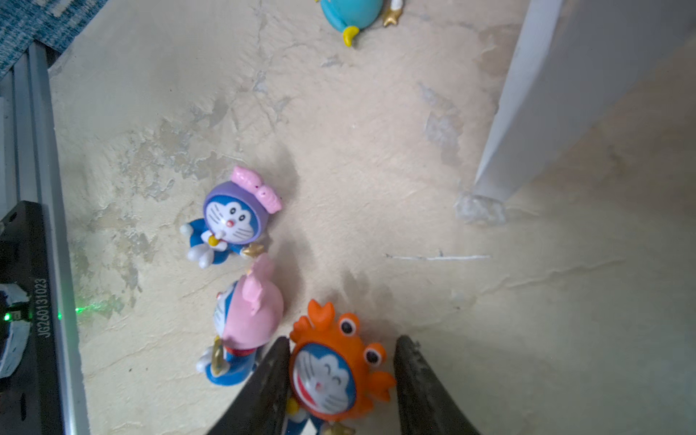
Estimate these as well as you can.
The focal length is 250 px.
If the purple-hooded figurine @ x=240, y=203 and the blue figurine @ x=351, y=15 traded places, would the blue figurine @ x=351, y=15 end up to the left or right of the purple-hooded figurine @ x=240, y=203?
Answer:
Left.
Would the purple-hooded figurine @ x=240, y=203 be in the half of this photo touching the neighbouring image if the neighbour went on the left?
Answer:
Yes.
